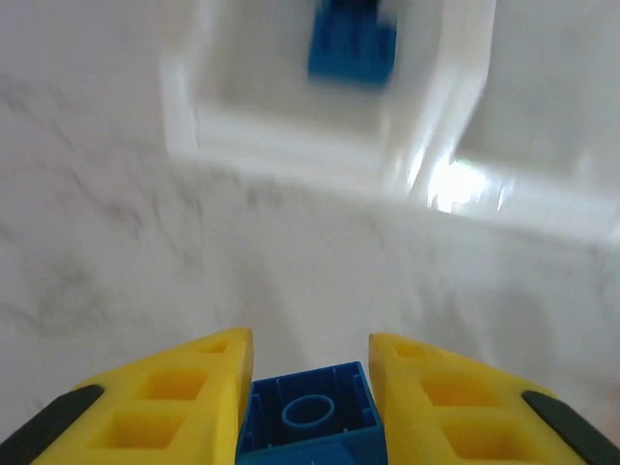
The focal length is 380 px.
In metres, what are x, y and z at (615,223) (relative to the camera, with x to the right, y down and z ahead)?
(0.155, -0.004, 0.190)

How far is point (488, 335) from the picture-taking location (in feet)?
0.70

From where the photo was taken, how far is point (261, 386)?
0.311ft

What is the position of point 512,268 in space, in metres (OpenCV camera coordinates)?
(0.120, 0.022, 0.221)

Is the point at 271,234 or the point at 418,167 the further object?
the point at 271,234

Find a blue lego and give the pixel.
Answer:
(310, 424)

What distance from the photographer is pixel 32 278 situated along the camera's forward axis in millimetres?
196

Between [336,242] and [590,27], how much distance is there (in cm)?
22.4

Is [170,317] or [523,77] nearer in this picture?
[170,317]

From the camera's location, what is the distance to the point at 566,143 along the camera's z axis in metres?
0.23

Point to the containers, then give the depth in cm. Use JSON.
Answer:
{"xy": [291, 136], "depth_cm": 17.5}

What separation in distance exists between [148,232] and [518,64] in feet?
0.82

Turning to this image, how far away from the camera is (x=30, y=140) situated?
208 millimetres

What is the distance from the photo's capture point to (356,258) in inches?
8.42

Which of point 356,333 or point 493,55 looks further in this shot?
point 493,55

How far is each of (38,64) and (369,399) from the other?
0.824 feet

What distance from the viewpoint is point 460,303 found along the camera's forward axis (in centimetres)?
21.5

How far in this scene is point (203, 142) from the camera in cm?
18.0

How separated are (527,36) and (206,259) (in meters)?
0.25
